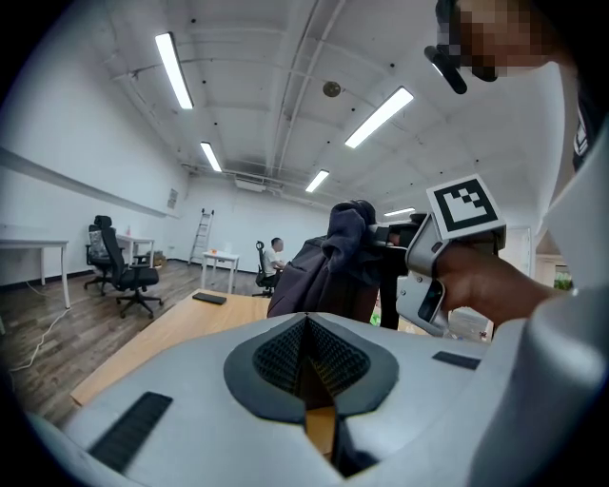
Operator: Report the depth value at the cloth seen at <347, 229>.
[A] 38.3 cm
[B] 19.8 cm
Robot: B
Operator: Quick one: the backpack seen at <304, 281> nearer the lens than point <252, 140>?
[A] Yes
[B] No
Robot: A
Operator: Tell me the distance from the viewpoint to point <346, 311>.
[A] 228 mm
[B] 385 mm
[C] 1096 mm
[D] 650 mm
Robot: A
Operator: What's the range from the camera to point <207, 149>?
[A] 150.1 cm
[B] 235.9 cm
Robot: B
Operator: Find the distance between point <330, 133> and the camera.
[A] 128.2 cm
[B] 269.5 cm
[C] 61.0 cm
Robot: B
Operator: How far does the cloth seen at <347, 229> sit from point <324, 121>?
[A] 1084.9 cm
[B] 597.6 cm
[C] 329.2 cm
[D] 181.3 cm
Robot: C
